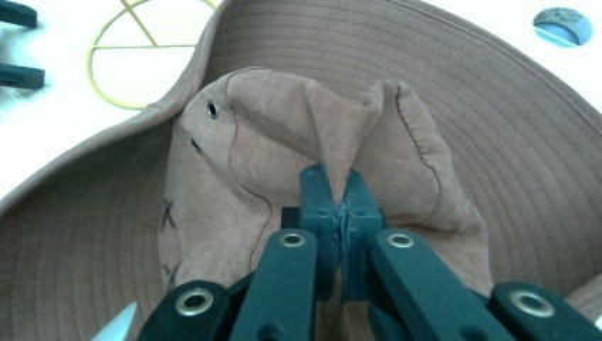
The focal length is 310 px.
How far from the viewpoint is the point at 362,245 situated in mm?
81

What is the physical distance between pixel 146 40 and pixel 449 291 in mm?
390

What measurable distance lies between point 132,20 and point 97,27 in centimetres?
4.4

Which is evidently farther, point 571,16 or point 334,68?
point 571,16

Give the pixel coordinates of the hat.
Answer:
[284,134]

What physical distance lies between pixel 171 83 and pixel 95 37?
0.425ft

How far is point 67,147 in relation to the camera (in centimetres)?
30.5

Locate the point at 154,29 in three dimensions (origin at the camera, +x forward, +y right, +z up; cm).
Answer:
(35.0, -16.7, 16.1)

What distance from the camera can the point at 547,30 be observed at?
29.1cm

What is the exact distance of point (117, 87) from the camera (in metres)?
0.325

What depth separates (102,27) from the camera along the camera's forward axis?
361 millimetres

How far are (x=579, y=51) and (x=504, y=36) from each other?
64 mm

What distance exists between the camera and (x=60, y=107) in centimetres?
32.4

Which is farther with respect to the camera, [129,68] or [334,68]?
[129,68]

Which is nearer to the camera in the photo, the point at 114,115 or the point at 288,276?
the point at 288,276

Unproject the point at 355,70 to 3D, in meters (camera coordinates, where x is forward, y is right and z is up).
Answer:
(0.245, 0.044, 0.079)

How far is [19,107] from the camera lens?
0.331 metres

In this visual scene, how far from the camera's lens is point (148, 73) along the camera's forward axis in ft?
1.073
